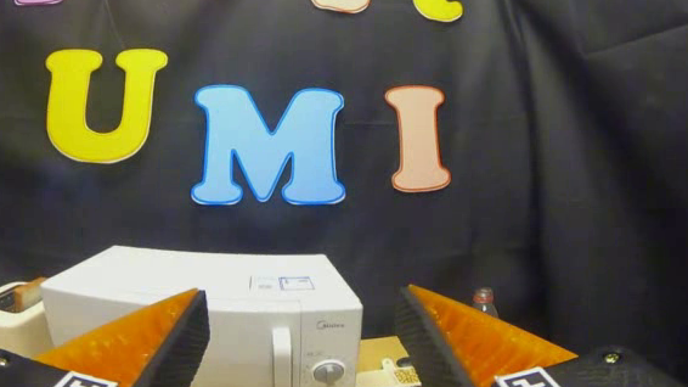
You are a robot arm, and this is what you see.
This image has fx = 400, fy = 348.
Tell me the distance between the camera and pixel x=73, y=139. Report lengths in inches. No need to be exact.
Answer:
30
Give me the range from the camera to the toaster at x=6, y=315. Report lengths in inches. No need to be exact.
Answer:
15
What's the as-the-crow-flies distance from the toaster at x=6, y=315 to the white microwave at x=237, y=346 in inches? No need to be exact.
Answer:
13
